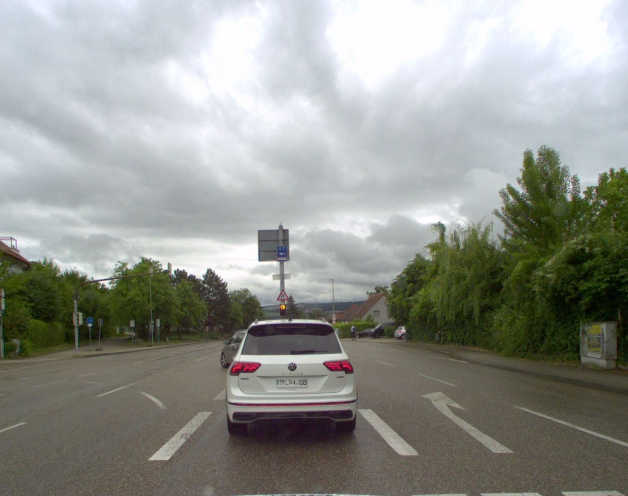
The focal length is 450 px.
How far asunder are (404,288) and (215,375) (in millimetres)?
29504

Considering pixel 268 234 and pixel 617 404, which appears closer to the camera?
pixel 617 404

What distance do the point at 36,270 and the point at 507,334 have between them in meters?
46.7

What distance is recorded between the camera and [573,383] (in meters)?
11.9

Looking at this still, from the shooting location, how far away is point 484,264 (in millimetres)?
25519

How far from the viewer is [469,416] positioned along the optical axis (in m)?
7.27

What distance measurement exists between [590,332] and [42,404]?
50.9 ft

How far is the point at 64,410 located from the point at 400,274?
36676 mm

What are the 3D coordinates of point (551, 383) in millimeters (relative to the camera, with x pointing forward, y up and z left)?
(11614, -3502, -6112)

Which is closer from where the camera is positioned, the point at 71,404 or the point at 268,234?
the point at 71,404

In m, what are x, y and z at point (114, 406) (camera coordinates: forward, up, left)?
(8.80, -3.25, 4.17)

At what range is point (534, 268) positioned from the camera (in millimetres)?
17285

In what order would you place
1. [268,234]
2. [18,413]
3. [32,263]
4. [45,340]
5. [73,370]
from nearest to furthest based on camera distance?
[18,413] → [73,370] → [268,234] → [45,340] → [32,263]

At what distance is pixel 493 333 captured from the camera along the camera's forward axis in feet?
78.1

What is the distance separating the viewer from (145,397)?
9.85 meters

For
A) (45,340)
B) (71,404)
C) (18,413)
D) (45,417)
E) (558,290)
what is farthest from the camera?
(45,340)

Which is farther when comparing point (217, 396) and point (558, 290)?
point (558, 290)

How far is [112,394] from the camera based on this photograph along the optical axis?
10665 millimetres

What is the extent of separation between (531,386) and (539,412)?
3.68 meters

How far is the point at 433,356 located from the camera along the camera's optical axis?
2195cm

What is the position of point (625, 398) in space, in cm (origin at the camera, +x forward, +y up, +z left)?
(929, -310, -640)

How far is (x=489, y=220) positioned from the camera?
26.7 metres

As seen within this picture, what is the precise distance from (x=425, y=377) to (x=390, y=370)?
6.61ft
